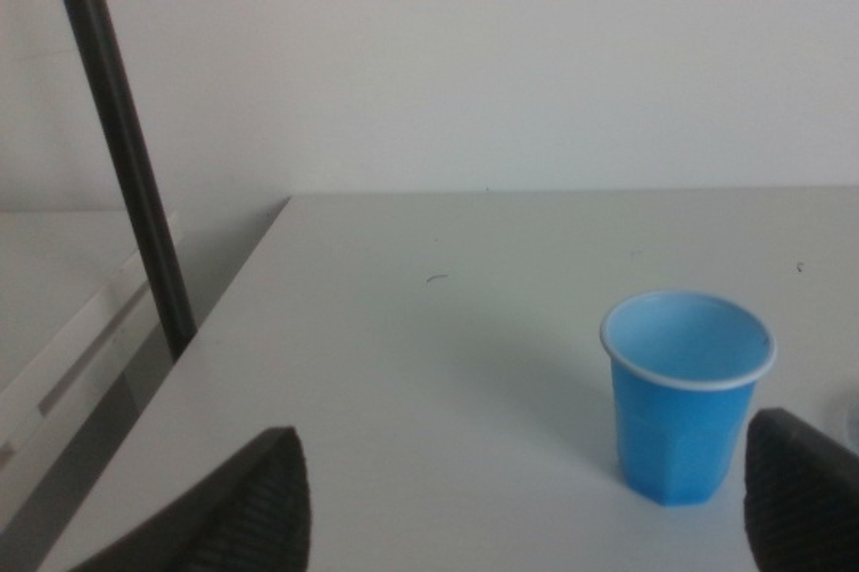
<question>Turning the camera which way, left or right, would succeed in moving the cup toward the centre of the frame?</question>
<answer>right</answer>
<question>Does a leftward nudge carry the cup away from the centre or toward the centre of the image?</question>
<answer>toward the centre</answer>
